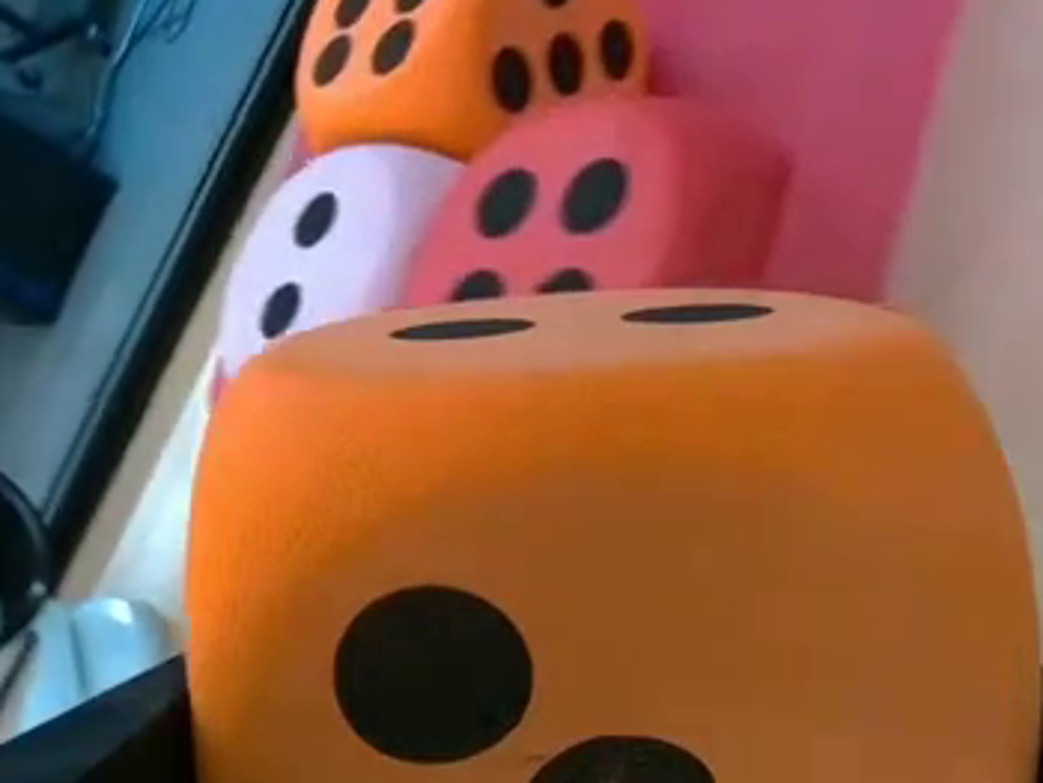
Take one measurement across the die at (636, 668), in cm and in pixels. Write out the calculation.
Actual span: about 7.0 cm
Edge pixels: (189, 668), (1038, 668)
Span in pixels = 1038 - 189 = 849 px
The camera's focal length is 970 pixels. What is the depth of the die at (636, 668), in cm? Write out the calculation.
Distance = focal length * actual span / span in pixels = 970 * 7.0 / 849 = 8.0 cm
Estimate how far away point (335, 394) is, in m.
0.077
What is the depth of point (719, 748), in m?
0.077
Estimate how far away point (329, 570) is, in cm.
7.5
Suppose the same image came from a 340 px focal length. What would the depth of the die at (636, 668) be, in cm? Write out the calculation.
Distance = focal length * actual span / span in pixels = 340 * 7.0 / 849 = 2.8 cm
